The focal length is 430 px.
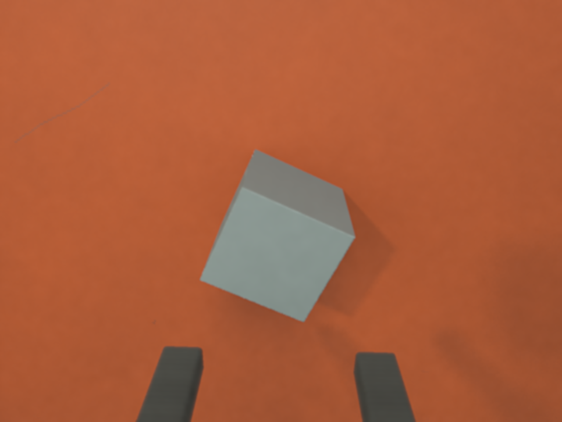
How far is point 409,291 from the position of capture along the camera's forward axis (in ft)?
0.709

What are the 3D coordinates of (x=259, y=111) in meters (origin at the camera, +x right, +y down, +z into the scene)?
(-0.009, -0.043, 0.183)

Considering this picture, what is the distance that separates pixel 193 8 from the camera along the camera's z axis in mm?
168

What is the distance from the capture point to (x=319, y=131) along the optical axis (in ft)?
0.609

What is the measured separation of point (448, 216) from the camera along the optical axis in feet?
0.654

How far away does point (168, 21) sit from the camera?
170 mm

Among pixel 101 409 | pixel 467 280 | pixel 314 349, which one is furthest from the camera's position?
pixel 101 409

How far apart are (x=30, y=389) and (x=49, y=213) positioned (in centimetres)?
12.0

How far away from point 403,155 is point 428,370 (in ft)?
0.410

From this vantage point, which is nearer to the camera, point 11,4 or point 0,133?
point 11,4

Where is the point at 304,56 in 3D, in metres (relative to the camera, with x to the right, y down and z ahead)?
(0.010, -0.063, 0.174)

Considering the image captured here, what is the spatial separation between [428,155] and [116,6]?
5.63 inches

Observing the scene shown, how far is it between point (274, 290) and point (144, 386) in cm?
13.8

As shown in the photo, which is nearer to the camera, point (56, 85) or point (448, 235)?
point (56, 85)

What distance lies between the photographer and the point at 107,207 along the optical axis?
204 millimetres

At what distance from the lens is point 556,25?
16.6 cm

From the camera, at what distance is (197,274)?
0.217 metres
